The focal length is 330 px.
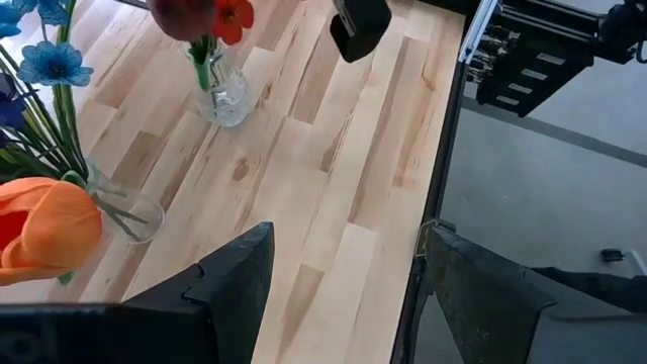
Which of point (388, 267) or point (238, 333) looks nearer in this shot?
point (238, 333)

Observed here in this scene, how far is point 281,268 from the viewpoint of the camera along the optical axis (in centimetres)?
40.2

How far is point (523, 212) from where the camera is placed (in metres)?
1.424

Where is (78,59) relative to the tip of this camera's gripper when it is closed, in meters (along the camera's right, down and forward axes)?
(-0.163, -0.097, 0.090)

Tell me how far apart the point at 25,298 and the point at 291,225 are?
1.019 feet

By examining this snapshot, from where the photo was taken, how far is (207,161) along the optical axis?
442mm

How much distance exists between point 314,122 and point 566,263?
141.3cm

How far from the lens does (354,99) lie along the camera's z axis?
49.6 cm

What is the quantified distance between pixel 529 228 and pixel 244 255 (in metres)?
1.603

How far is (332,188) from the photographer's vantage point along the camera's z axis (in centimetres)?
44.3

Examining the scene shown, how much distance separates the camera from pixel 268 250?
0.098 meters

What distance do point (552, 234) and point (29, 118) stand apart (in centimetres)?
168.5

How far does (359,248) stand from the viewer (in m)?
0.419

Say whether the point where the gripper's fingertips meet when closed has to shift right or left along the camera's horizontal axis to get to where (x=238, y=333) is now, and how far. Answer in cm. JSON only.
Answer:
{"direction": "left", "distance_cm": 3.0}

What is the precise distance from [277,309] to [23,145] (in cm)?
28.2

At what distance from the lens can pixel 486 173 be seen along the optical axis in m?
1.476

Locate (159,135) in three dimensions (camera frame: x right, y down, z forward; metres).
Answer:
(-0.229, -0.067, 0.448)

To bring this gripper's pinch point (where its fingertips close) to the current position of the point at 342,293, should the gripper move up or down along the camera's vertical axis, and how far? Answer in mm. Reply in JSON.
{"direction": "down", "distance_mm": 113}

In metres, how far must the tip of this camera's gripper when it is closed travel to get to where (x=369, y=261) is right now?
0.317

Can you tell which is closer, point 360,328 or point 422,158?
point 360,328

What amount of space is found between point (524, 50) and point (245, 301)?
69.7cm

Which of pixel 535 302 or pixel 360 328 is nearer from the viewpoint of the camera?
pixel 535 302

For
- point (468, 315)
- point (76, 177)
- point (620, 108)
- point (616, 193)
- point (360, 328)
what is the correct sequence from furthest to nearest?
point (620, 108), point (616, 193), point (360, 328), point (76, 177), point (468, 315)

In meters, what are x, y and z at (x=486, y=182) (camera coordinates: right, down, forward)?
(0.721, -0.011, 1.461)

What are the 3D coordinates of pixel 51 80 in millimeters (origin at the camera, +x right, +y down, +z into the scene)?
(-158, -60, 187)

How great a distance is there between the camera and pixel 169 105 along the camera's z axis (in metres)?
0.466

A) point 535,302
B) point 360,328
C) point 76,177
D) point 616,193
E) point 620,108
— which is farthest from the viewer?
point 620,108
